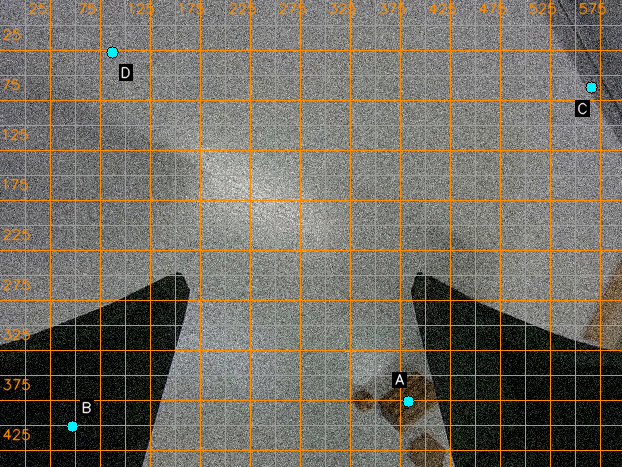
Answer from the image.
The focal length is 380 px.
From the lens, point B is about 80 millimeters away.
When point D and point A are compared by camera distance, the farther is point A.
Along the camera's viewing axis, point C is 476 millimeters out.
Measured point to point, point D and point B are 207 millimeters apart.
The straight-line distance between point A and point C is 447 millimeters.
